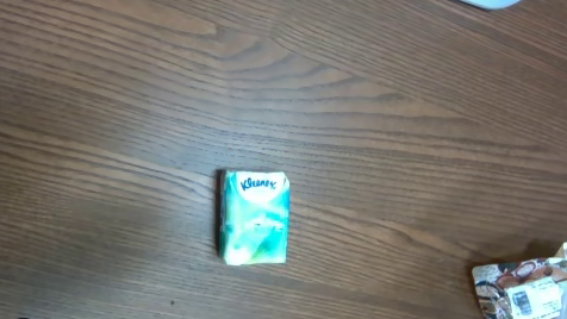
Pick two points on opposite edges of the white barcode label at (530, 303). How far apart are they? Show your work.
Actual size ≈ 5.2 cm
Edges: (511, 309), (560, 295)
Size in pixels = sqrt((560 - 511)^2 + (309 - 295)^2) = 51 px
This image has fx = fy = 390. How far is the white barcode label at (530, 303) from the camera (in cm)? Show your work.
Distance = focal length * actual size / size in pixels = 390 * 5.2 / 51 = 39.8 cm
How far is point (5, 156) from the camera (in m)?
0.288
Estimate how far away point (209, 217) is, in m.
0.329
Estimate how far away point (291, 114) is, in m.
0.338
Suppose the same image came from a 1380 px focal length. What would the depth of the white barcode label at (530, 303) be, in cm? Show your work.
Distance = focal length * actual size / size in pixels = 1380 * 5.2 / 51 = 140.7 cm
